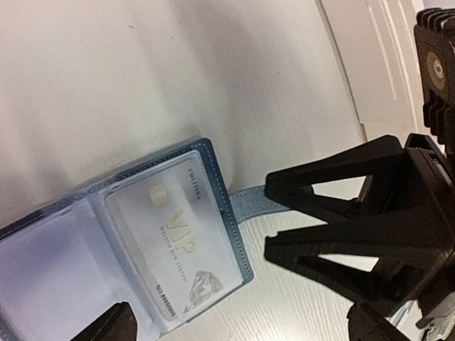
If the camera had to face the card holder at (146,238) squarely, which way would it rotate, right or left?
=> left
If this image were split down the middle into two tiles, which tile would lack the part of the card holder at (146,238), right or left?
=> right
